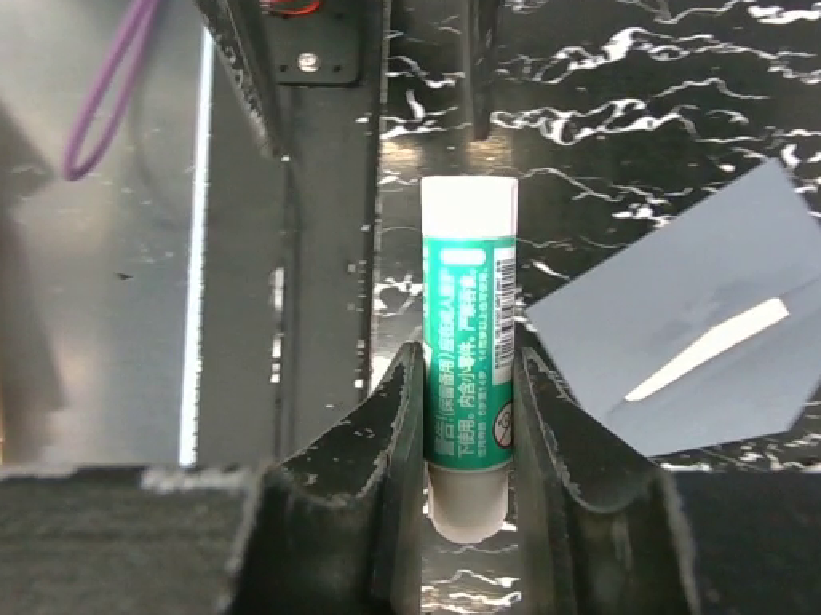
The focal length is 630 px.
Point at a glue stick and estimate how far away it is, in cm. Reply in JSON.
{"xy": [467, 210], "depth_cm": 12.0}
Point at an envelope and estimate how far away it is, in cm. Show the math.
Position in the image: (698, 341)
Endpoints: (652, 233), (774, 432)
Size in the image = sqrt((774 - 652)^2 + (432 - 233)^2) = 233 px
Real size ≈ 16.9 cm
Distance = focal length * real size / size in the image = 630 * 16.9 / 233 = 45.7 cm
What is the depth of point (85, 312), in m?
0.46
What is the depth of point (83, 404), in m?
0.45
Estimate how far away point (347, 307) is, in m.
0.46
